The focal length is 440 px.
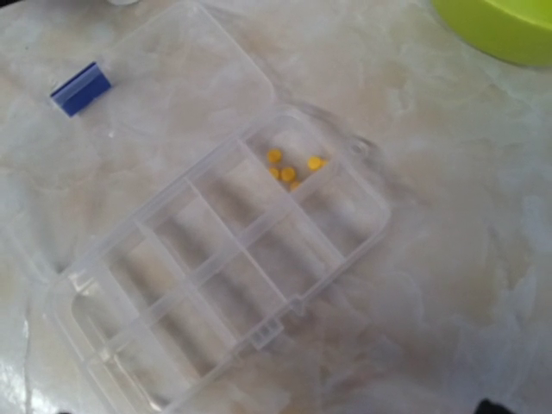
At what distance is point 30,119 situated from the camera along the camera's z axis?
0.663 feet

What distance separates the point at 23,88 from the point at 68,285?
0.358 feet

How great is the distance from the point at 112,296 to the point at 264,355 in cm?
6.7

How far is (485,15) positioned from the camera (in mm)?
149

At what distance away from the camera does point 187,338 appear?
0.167 meters

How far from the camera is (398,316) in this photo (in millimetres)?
163

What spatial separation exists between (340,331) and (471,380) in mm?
55

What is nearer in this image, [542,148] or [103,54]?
[542,148]

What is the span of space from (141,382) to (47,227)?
8.1 cm

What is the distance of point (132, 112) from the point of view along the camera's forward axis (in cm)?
19.7

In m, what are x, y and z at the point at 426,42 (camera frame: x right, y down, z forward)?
(0.073, -0.078, 0.195)

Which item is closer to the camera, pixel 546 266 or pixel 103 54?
pixel 546 266

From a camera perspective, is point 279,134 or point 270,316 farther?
point 279,134

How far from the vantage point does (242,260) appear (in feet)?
0.570

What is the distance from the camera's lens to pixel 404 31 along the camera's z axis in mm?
197

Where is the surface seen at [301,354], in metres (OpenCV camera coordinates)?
(0.011, 0.056, 0.162)

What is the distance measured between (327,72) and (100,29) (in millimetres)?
121

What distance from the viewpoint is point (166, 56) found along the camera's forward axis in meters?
0.204

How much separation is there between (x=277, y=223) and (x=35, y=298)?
111 mm

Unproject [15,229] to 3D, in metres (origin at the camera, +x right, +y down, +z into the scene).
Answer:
(-0.118, 0.010, 0.186)

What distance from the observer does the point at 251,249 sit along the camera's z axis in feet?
0.573
